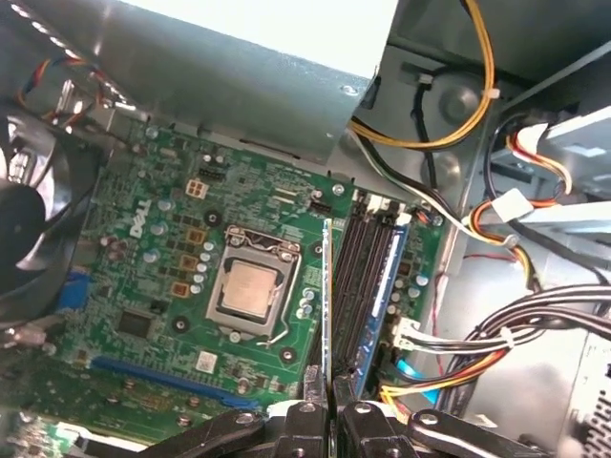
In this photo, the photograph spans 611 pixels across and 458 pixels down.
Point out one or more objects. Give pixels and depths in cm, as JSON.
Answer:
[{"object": "twin stick", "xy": [384, 287], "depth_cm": 24.0}, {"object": "CPU socket", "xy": [250, 291], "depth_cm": 25.5}]

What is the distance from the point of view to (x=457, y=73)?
0.280m

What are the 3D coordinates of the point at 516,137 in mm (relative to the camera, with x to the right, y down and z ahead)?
(127, -58, 224)

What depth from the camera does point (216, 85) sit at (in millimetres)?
171

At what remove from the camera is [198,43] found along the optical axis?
0.436 feet

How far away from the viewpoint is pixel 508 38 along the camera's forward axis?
22.9cm

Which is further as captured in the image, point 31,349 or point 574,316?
point 31,349

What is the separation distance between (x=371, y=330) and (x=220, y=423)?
0.158m

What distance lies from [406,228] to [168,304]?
16.6 centimetres

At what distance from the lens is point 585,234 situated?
22.7 centimetres

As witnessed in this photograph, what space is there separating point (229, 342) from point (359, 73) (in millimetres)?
200

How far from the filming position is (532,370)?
293mm

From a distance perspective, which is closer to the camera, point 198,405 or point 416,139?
point 198,405

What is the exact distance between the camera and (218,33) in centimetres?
12.1

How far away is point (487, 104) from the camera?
0.207 metres

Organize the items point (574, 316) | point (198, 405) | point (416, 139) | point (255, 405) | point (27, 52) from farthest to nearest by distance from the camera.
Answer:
point (416, 139), point (255, 405), point (198, 405), point (574, 316), point (27, 52)

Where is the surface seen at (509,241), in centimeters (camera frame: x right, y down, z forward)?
(13.1, 0.5, 24.0)

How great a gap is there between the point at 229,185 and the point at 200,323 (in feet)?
0.318
